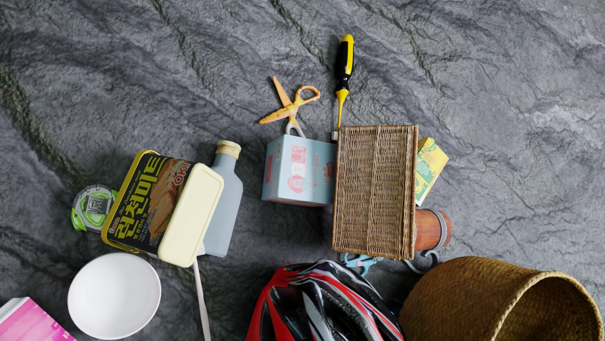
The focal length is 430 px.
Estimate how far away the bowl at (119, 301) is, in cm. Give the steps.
Opposite edges: (67, 296), (161, 296)
Real size: about 11.8 cm
Size in pixels = 161 - 67 = 94 px
Distance = focal length * real size / size in pixels = 430 * 11.8 / 94 = 54.0 cm
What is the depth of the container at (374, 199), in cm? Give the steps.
Opposite edges: (376, 125), (372, 256)
Real size: about 19.2 cm
Size in pixels = sqrt((376 - 372)^2 + (256 - 125)^2) = 131 px
Distance = focal length * real size / size in pixels = 430 * 19.2 / 131 = 63.0 cm
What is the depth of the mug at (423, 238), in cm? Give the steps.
Opposite edges: (437, 210), (418, 274)
Real size: about 11.3 cm
Size in pixels = sqrt((437 - 418)^2 + (274 - 210)^2) = 67 px
Distance = focal length * real size / size in pixels = 430 * 11.3 / 67 = 72.5 cm
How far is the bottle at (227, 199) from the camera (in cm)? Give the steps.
Opposite edges: (230, 141), (219, 257)
Real size: about 16.7 cm
Size in pixels = sqrt((230 - 219)^2 + (257 - 141)^2) = 117 px
Distance = focal length * real size / size in pixels = 430 * 16.7 / 117 = 61.4 cm
